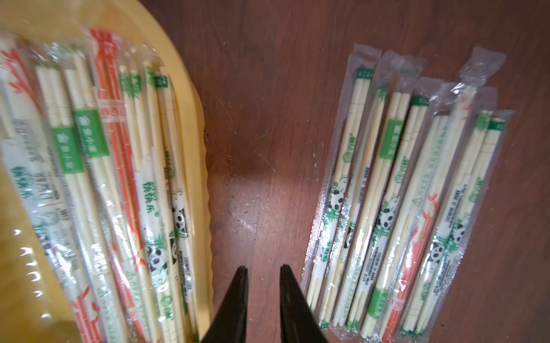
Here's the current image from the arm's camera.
Sideways direction for the removed pairs @ column 391, row 201 to reach alignment with the gripper, in image terms: left.
The sideways direction that takes the gripper toward the paired disposable chopsticks @ column 119, row 178 is left.
